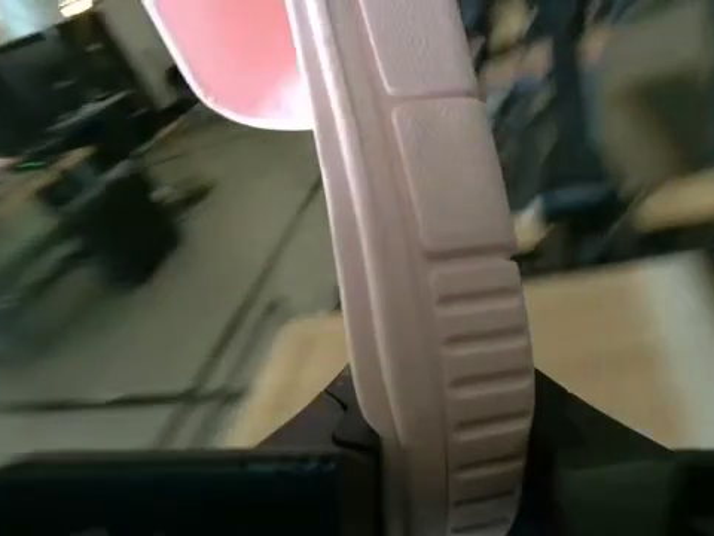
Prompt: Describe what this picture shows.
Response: A pale pink plastic object with a ridged side is seen close up in front of a blurry indoor room with a grey floor and light wooden surfaces.

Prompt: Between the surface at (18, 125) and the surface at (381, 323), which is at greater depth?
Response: surface at (18, 125)

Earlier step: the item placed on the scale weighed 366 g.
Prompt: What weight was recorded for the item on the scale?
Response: 366 g

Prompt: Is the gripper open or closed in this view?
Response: It appears to be closed on the pale pink plastic object.

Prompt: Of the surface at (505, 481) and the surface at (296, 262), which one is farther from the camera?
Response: surface at (296, 262)

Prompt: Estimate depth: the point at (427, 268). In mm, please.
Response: 64

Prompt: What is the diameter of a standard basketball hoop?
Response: A standard basketball hoop is about 46 cm (18 inches) in diameter.

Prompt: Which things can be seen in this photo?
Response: Pink plastic object, dark gripper parts, wooden surface, grey floor

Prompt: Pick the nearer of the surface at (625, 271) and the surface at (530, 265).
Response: surface at (625, 271)

